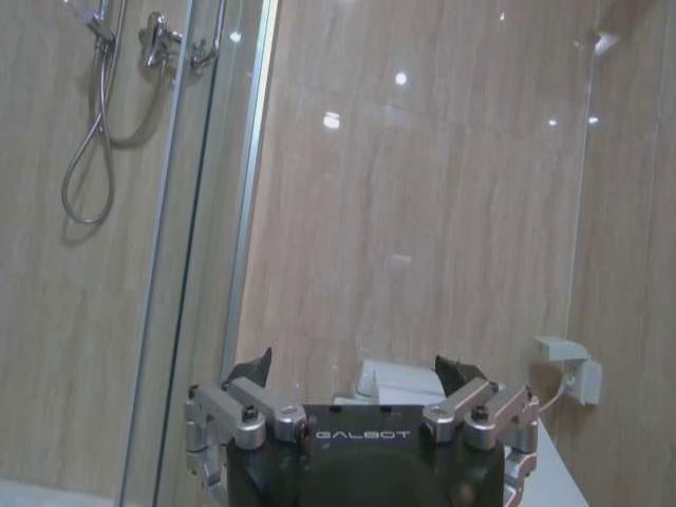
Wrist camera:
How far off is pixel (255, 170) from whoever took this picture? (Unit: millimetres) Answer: Looks like 1017mm.
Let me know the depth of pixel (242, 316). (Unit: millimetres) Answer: It's roughly 1014mm from the lens.
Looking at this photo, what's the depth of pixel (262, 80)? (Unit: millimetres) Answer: Depth: 1022mm.
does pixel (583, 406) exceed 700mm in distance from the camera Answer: Yes
